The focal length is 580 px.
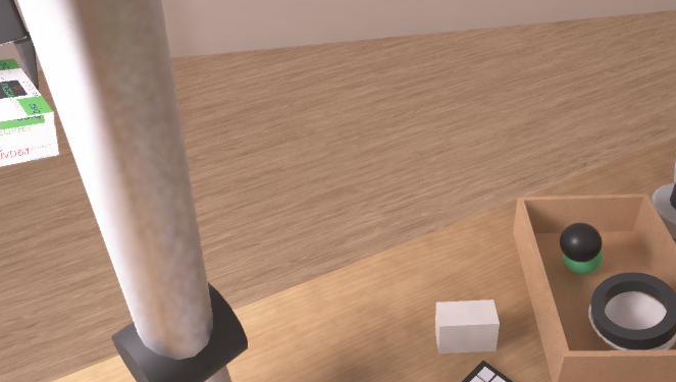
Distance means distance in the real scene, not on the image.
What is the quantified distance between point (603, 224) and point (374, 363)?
1.457 feet

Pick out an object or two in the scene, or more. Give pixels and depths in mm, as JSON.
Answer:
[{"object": "block", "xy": [466, 326], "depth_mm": 754}, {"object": "ball", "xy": [580, 242], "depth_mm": 794}]

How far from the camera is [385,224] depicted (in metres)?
2.21

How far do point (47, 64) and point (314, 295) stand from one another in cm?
63.1

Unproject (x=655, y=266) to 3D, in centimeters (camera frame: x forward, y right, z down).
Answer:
(85.9, 47.7, 11.3)

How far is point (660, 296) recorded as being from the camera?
750mm

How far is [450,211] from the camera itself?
2240 millimetres

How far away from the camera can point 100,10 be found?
28.7cm

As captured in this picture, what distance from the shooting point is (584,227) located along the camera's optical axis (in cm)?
80.2

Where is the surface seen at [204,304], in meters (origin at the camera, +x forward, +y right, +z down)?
(0.524, -0.118, 0.101)

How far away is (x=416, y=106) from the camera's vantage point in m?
2.88

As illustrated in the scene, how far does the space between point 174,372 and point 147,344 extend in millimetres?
36

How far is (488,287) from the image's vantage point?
0.87 metres

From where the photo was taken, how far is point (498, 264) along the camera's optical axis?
35.78 inches

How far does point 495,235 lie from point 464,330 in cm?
24.7
